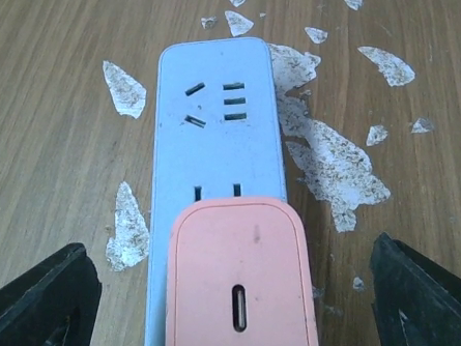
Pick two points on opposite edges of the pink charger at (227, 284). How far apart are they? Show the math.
True span ≈ 2.7 cm
Endpoints: (167, 284), (311, 284)
Span in pixels = 311 - 167 = 144 px
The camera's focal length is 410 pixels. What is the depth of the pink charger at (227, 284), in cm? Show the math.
Depth = focal length * true span / span in pixels = 410 * 2.7 / 144 = 7.7 cm
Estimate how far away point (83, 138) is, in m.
0.18
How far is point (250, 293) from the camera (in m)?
0.08
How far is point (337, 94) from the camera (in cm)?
17.5
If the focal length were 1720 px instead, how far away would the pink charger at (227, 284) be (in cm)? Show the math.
Depth = focal length * true span / span in pixels = 1720 * 2.7 / 144 = 32.2 cm
